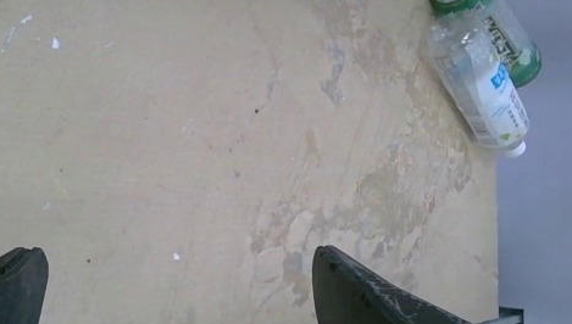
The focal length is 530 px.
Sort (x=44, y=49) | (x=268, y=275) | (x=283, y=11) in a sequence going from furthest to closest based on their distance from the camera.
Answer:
(x=283, y=11)
(x=268, y=275)
(x=44, y=49)

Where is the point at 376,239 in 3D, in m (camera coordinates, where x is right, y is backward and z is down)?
(0.088, -0.544, 0.078)

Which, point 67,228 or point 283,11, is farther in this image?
point 283,11

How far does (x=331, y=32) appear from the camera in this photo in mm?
510

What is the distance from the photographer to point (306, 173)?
473mm

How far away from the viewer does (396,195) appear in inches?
22.67

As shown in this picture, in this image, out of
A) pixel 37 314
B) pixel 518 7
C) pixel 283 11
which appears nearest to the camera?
pixel 37 314

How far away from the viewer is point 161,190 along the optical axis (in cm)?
35.9

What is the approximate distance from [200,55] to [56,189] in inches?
5.96

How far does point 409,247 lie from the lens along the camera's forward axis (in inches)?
23.17

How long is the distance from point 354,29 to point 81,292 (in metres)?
0.365

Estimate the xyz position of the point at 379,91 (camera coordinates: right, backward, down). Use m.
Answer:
(0.094, -0.564, -0.072)

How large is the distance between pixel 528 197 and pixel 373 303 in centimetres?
73.4

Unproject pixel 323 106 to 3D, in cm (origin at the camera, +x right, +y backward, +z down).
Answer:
(3.3, -49.6, -5.1)

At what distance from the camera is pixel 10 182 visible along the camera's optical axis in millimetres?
282

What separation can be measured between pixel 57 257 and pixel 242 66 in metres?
0.209

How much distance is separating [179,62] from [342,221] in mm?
222

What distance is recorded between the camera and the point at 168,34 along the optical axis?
1.219 feet

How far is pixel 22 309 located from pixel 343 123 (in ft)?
1.374

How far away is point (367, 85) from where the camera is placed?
550 millimetres

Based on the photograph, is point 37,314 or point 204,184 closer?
point 37,314

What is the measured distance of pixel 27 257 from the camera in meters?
0.124

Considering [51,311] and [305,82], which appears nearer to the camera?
[51,311]
